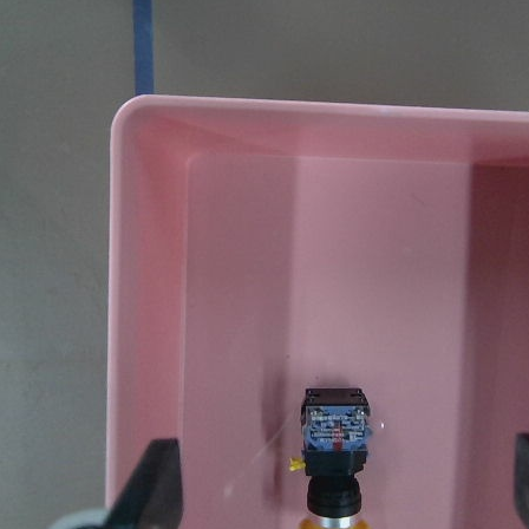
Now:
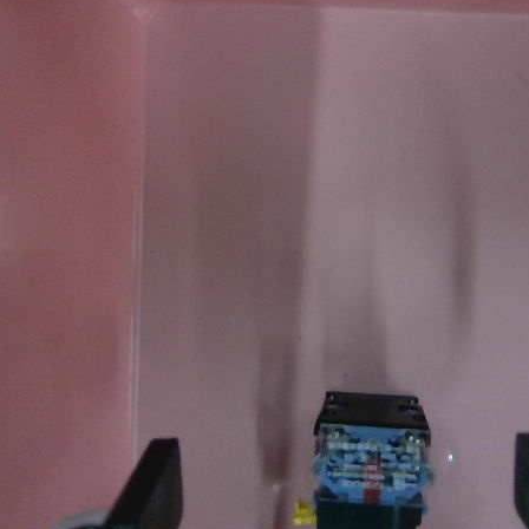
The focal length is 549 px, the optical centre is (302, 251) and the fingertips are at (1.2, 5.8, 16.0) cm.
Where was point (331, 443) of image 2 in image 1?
[312, 417]
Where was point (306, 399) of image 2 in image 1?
[293, 395]
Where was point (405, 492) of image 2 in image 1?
[356, 443]
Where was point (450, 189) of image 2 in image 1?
[375, 264]
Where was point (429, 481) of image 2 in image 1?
[370, 435]
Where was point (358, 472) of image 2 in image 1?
[329, 433]
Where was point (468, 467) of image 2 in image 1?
[392, 428]
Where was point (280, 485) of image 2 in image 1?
[277, 451]
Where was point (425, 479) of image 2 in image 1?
[367, 434]
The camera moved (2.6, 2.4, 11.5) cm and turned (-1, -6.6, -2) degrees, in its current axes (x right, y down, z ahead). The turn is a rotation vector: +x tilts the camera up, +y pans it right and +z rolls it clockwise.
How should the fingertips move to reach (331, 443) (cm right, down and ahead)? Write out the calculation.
Match in image 1: (312, 417)
Lens distortion: small
With the camera's turn undone = (312, 417) rotated by (1, 6.6, 2) degrees = (370, 409)
Shift in x = 370 - 331 = 39 px
Pixels from centre = 370 - 302 = 68 px
Depth = (focal length * move right - pixels from centre * move ahead) / shift = (549 * 2.6 - 68 * 11.5) / 39 = (1427.4 - 782) / 39 = 645.4 / 39 = 16.5 cm
Right of the camera = (x - centre x) * depth / focal length = (331 - 302) * 16.5 / 549 = 0.9 cm
Down from the camera = (y - centre y) * depth / focal length = (443 - 251) * 16.5 / 549 = 5.8 cm
Offset = (right, down, depth) - fingertips = (0.9, 5.8, 16.5) - (1.2, 5.8, 16.0) = (-0.3, 0.0, 0.5) cm
Would closing now pinch that exact spot? maybe
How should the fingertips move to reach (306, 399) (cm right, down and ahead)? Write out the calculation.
Match in image 1: (293, 395)
Lens distortion: small
With the camera's turn undone = (293, 395) rotated by (1, 6.6, 2) degrees = (351, 386)
Shift in x = 351 - 306 = 45 px
Pixels from centre = 351 - 302 = 49 px
Depth = (focal length * move right - pixels from centre * move ahead) / shift = (549 * 2.6 - 49 * 11.5) / 45 = (1427.4 - 563.5) / 45 = 863.9 / 45 = 19.2 cm
Right of the camera = (x - centre x) * depth / focal length = (306 - 302) * 19.2 / 549 = 0.1 cm
Down from the camera = (y - centre y) * depth / focal length = (399 - 251) * 19.2 / 549 = 5.2 cm
Offset = (right, down, depth) - fingertips = (0.1, 5.2, 19.2) - (1.2, 5.8, 16.0) = (-1.1, -0.6, 3.2) cm
Would closing now pinch that exact spot? no
